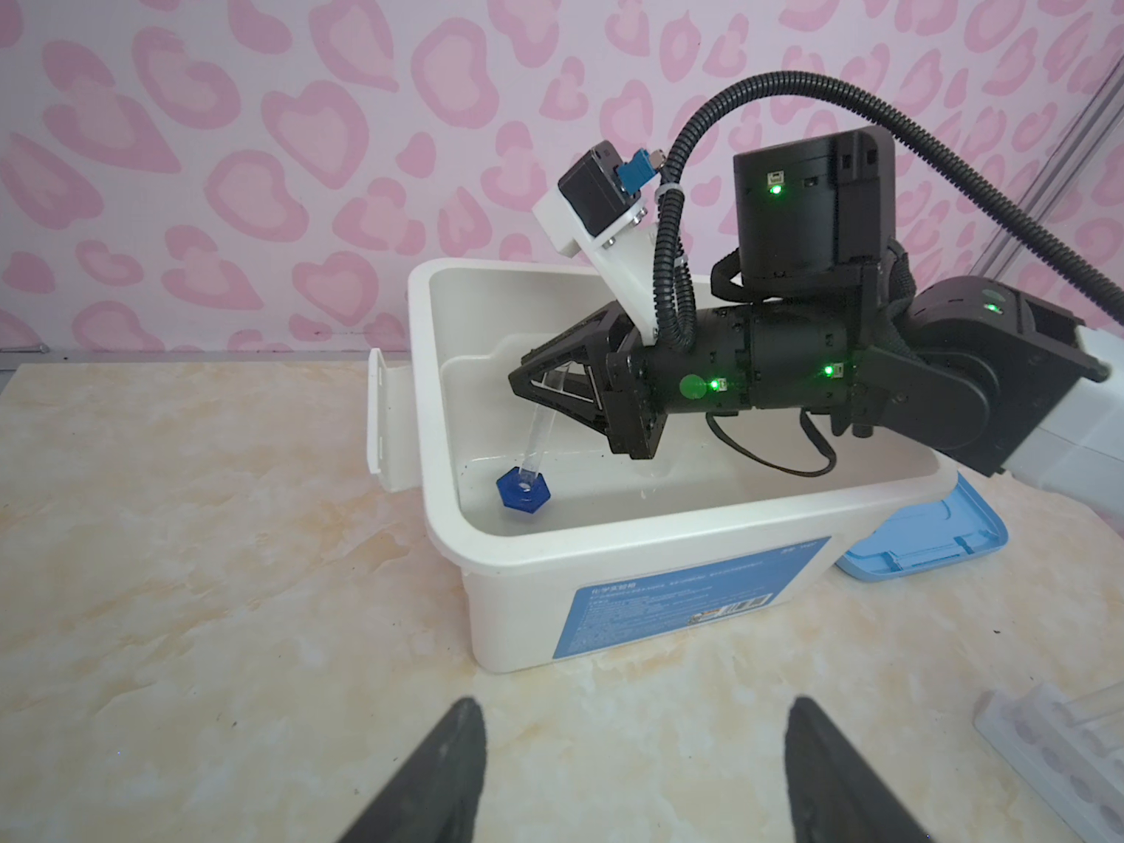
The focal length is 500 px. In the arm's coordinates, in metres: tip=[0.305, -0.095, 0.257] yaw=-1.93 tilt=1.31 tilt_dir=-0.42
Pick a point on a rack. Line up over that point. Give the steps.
Rack: pixel (1091, 773)
Spot straight below the gripper: below the image
Offset right in the image ≈ 0.383 m
Offset up in the image ≈ 0.072 m
Image right, in the arm's axes = (cos(yaw), sin(yaw)) = (cos(-1.93), sin(-1.93)) = (-0.352, -0.936)
Image up, in the arm's axes = (-sin(yaw), cos(yaw)) = (0.936, -0.352)
Move = offset right × image right + offset up × image up = 0.383 × (-0.352, -0.936) + 0.072 × (0.936, -0.352) = (-0.067, -0.384) m
Goal = tip + move = (0.305, -0.095) + (-0.067, -0.384) = (0.238, -0.479) m
Length of the move = √((-0.067)² + (-0.384)²) = 0.390 m
Already lined up (within 0.02 m)? 0.390 ≥ 0.02, so no
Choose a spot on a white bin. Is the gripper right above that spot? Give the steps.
White bin: pixel (515, 606)
Spot straight below the gripper: below the image
Offset right in the image ≈ -0.025 m
Offset up in the image ≈ 0.102 m
Image right, in the arm's axes = (cos(yaw), sin(yaw)) = (cos(-1.93), sin(-1.93)) = (-0.352, -0.936)
Image up, in the arm's axes = (-sin(yaw), cos(yaw)) = (0.936, -0.352)
Move = offset right × image right + offset up × image up = -0.025 × (-0.352, -0.936) + 0.102 × (0.936, -0.352) = (0.104, -0.013) m
Goal = tip + move = (0.305, -0.095) + (0.104, -0.013) = (0.409, -0.108) m
Length of the move = √(0.104² + (-0.013)²) = 0.105 m
Lined up (within 0.02 m)? 0.105 ≥ 0.02, so no
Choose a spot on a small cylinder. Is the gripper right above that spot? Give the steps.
Small cylinder: pixel (533, 452)
Spot straight below the gripper: below the image
Offset right in the image ≈ -0.031 m
Offset up in the image ≈ 0.256 m
Image right, in the arm's axes = (cos(yaw), sin(yaw)) = (cos(-1.93), sin(-1.93)) = (-0.352, -0.936)
Image up, in the arm's axes = (-sin(yaw), cos(yaw)) = (0.936, -0.352)
Move = offset right × image right + offset up × image up = -0.031 × (-0.352, -0.936) + 0.256 × (0.936, -0.352) = (0.251, -0.061) m
Goal = tip + move = (0.305, -0.095) + (0.251, -0.061) = (0.556, -0.156) m
Length of the move = √(0.251² + (-0.061)²) = 0.258 m
Lined up (within 0.02 m)? 0.258 ≥ 0.02, so no
